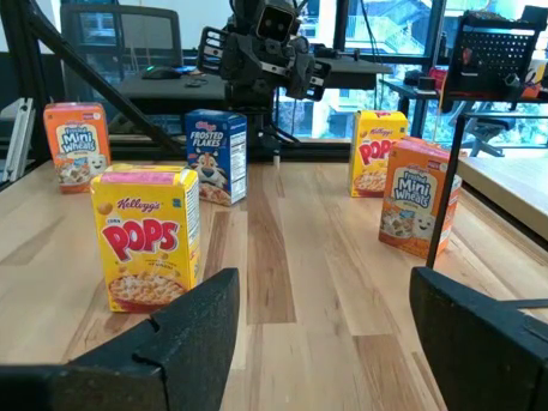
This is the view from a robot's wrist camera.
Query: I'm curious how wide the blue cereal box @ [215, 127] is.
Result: approximately 8.1 cm
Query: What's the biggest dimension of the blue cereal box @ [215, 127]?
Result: approximately 12.8 cm
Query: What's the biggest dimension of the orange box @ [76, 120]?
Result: approximately 12.6 cm
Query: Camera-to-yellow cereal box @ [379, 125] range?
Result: approximately 55.4 cm
